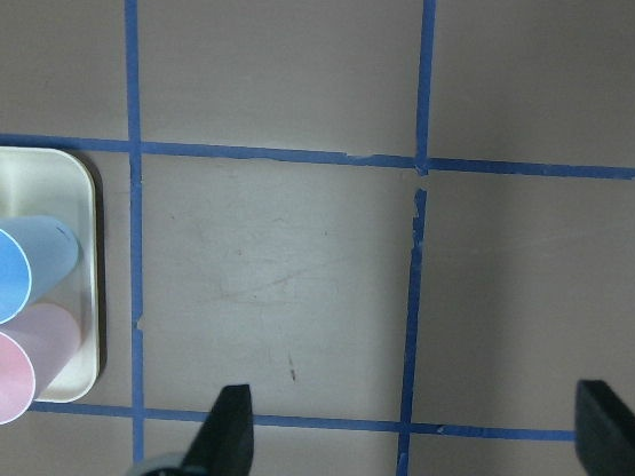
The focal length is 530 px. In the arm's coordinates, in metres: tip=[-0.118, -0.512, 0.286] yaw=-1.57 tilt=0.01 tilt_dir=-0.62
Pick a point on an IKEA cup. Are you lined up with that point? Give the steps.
IKEA cup: at (39, 247)
Going straight down, the gripper lands at: (384, 234)
Offset right in the image ~ -0.260 m
Offset up in the image ~ 0.006 m (as if seen from straight overhead; perspective puts the point's pixel below the landing spot)
Image right, in the arm's axes = (cos(yaw), sin(yaw)) = (cos(-1.57), sin(-1.57)) = (0.001, -1.000)
Image up, in the arm's axes = (-sin(yaw), cos(yaw)) = (1.000, 0.001)
Move = offset right * image right + offset up * image up = -0.260 * (0.001, -1.000) + 0.006 * (1.000, 0.001) = (0.006, 0.260) m
Goal = tip + move = (-0.118, -0.512) + (0.006, 0.260) = (-0.112, -0.252) m
Distance to move = sqrt(0.006**2 + 0.260**2) = 0.260 m
Lined up (within 0.02 m)? 0.260 >= 0.02, so no
